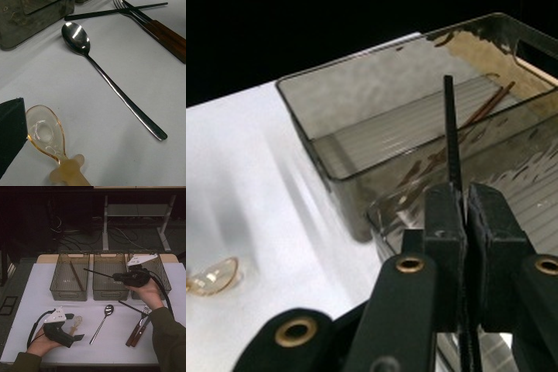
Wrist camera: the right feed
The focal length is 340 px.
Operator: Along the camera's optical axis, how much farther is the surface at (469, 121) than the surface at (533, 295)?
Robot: 29.6 cm
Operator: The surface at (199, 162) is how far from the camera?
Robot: 38.7 cm
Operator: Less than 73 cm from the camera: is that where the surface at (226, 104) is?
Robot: yes
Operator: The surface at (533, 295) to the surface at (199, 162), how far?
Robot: 39.0 cm
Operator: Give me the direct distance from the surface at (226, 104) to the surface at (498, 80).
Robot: 34.2 cm
